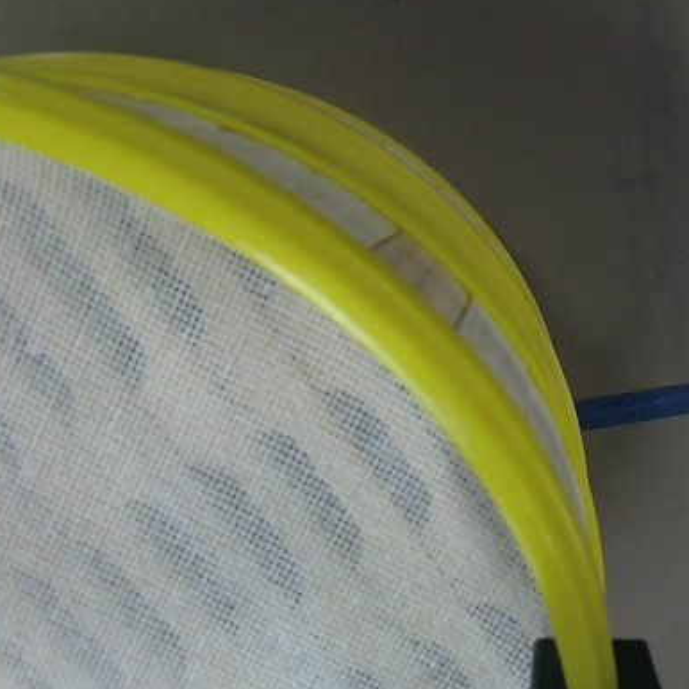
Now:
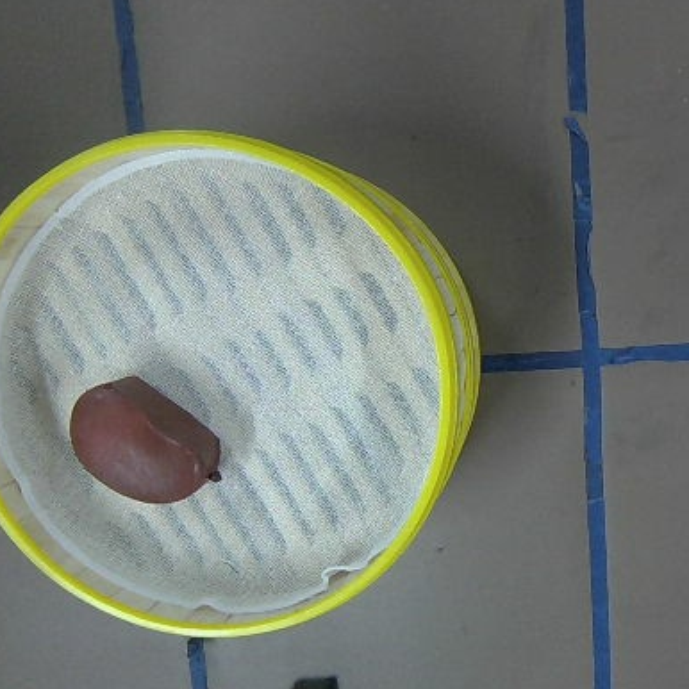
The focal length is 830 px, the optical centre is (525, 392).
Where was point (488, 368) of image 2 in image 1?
[585, 423]
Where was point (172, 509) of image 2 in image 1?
out of view
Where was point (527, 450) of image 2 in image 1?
[656, 552]
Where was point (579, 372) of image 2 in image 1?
out of view
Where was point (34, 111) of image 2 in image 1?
out of view
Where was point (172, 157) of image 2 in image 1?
out of view
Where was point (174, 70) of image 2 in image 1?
out of view
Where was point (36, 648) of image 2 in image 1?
out of view
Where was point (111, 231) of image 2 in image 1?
out of view
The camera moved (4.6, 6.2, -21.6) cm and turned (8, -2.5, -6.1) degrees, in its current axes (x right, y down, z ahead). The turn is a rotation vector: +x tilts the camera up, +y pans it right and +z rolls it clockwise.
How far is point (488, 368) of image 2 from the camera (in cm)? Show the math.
Same point in image 1: (585, 423)
Lens distortion: small
Corrected for the turn = (585, 423) rotated by (-8, 2.5, 6.1) degrees = (613, 549)
Shift in y = 549 − 368 = 181 px
Pixels from centre = 549 − 392 = 157 px
Depth = (focal length × move down − pixels from centre × move ahead) / shift = (830 × 6.2 − 157 × (-21.6)) / 181 = (5146 − (-3391.2)) / 181 = 8537.2 / 181 = 47.2 cm
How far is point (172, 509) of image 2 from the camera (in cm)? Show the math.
Same point in image 1: out of view, so can't triangulate
Depth ≈ 39.0 cm
